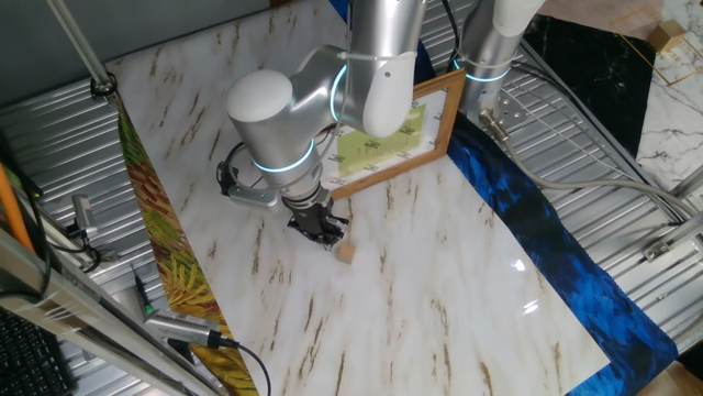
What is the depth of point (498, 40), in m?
0.973
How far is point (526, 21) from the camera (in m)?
0.951
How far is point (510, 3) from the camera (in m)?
0.880
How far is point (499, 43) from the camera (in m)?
0.981
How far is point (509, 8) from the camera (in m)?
0.889
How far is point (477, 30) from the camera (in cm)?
98.1
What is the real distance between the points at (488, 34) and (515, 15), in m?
0.067
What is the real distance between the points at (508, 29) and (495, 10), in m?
0.057
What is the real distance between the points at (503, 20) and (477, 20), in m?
0.063
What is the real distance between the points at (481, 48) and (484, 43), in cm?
1.6
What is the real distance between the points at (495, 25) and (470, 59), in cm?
10.8
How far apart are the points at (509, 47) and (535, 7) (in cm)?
9.7
